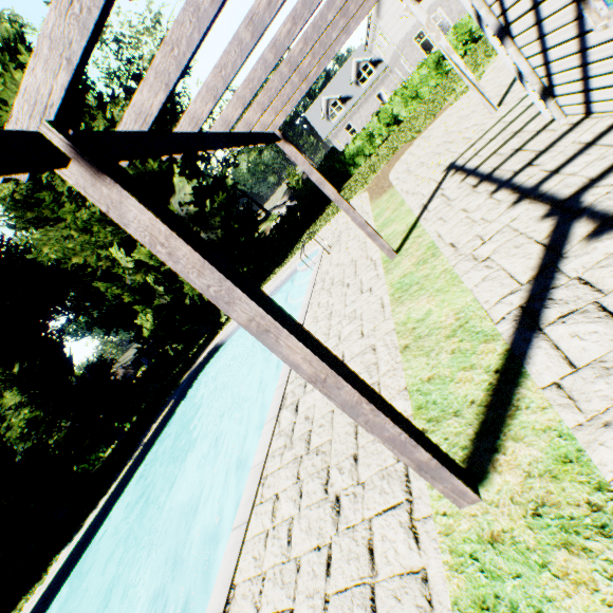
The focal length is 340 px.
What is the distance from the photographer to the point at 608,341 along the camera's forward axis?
2195mm

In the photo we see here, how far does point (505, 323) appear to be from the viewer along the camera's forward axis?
2994 millimetres

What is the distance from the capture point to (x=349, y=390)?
1853mm

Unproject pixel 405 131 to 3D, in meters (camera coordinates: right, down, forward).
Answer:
(5.48, -9.71, 18.92)

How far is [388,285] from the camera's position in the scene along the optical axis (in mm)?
5661

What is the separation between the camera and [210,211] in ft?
66.2

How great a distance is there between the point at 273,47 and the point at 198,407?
16343mm

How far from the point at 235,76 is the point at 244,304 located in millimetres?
2089

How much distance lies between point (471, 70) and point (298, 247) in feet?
39.1

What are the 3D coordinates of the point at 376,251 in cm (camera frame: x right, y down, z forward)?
(156, -123, 755)

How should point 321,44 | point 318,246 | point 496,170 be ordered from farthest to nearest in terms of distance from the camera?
point 318,246 → point 496,170 → point 321,44

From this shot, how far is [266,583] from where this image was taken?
300 cm

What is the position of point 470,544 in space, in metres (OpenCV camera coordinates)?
(0.96, 1.39, 1.98)

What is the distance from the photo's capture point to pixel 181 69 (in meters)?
2.01

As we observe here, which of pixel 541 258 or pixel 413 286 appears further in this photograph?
pixel 413 286

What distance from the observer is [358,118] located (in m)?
42.1

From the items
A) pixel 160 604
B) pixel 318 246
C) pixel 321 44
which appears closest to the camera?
pixel 321 44

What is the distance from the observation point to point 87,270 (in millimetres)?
22427

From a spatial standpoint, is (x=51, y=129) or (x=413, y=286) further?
(x=413, y=286)

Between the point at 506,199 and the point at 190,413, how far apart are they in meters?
15.8

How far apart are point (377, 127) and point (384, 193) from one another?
16782 mm

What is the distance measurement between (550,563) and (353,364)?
3083mm

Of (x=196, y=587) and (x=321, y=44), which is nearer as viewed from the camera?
(x=321, y=44)
